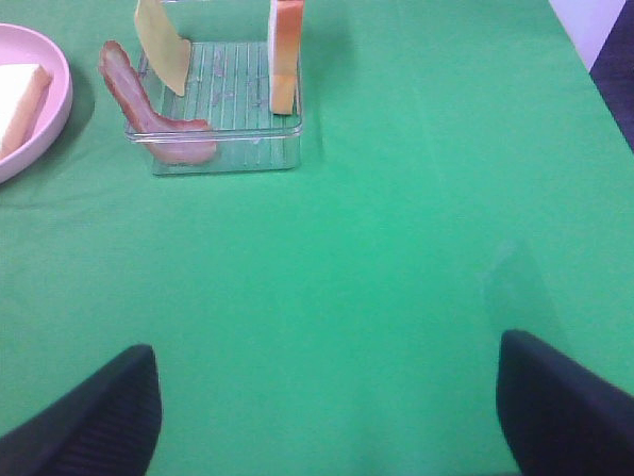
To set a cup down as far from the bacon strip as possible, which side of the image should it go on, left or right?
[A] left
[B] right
B
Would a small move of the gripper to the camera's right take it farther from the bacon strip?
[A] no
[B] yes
B
